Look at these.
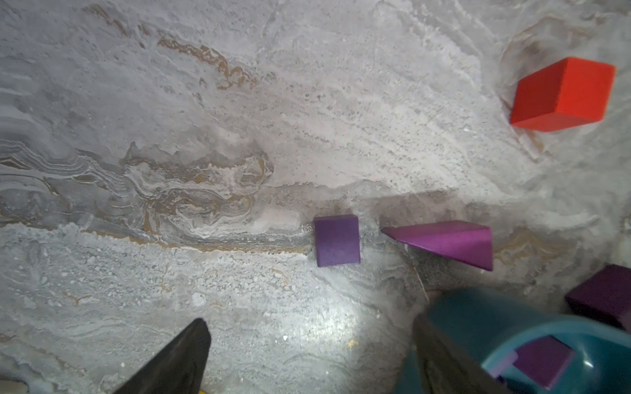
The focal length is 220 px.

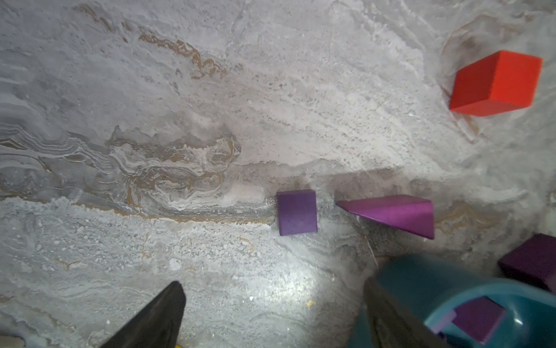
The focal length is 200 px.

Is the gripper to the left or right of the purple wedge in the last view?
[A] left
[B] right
A

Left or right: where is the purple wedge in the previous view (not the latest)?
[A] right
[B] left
A

